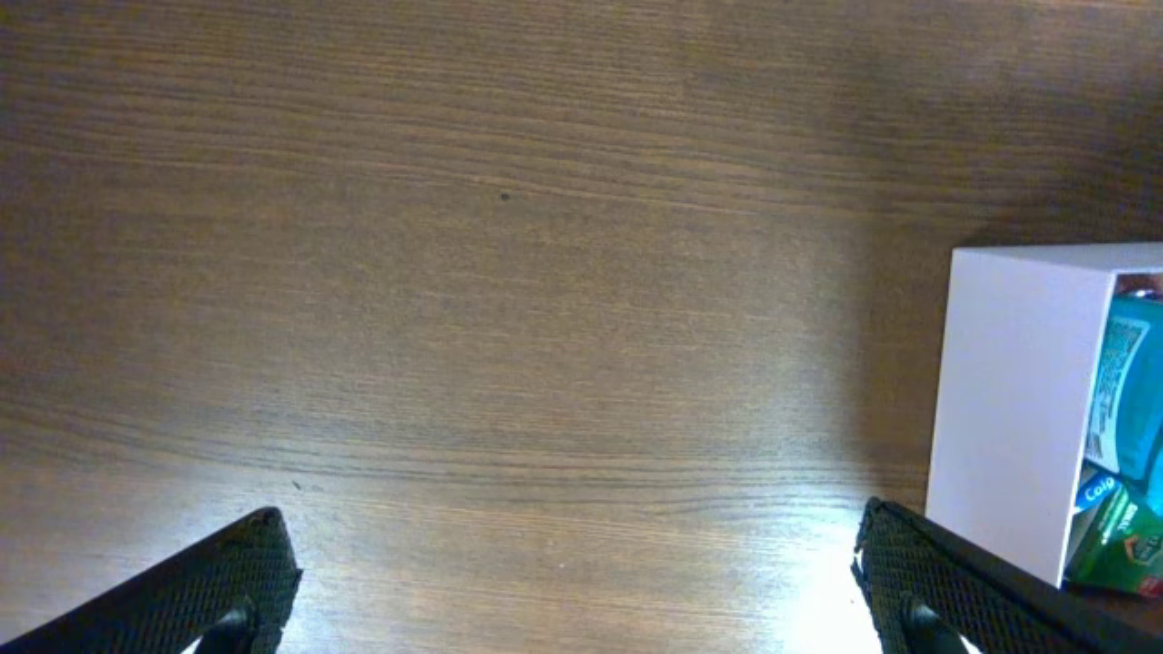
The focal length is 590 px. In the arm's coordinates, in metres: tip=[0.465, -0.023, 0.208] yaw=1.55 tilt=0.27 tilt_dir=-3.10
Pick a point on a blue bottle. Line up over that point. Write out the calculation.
Blue bottle: at (1123, 438)
Spot straight below the gripper: (590, 315)
Error right in the picture ≈ 0.195 m
Error up in the picture ≈ -0.026 m
Picture right, in the arm's axes = (cos(yaw), sin(yaw)) = (cos(1.55), sin(1.55)) = (0.021, 1.000)
Picture up, in the arm's axes = (-sin(yaw), cos(yaw)) = (-1.000, 0.021)
Move = error right × picture right + error up × picture up = 0.195 × (0.021, 1.000) + (-0.026) × (-1.000, 0.021) = (0.030, 0.194) m
New position = tip + move = (0.465, -0.023) + (0.030, 0.194) = (0.495, 0.171) m
Distance to move = √(0.030² + 0.194²) = 0.196 m
Lined up before the move (within 0.02 m)? 0.196 ≥ 0.02, so no
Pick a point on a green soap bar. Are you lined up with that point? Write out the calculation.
Green soap bar: at (1116, 562)
Spot straight below the gripper: (590, 315)
Error right in the picture ≈ 0.273 m
Error up in the picture ≈ -0.120 m
Picture right, in the arm's axes = (cos(yaw), sin(yaw)) = (cos(1.55), sin(1.55)) = (0.021, 1.000)
Picture up, in the arm's axes = (-sin(yaw), cos(yaw)) = (-1.000, 0.021)
Move = error right × picture right + error up × picture up = 0.273 × (0.021, 1.000) + (-0.120) × (-1.000, 0.021) = (0.126, 0.270) m
New position = tip + move = (0.465, -0.023) + (0.126, 0.270) = (0.591, 0.247) m
Distance to move = √(0.126² + 0.270²) = 0.298 m
Lined up (within 0.02 m)? 0.298 ≥ 0.02, so no
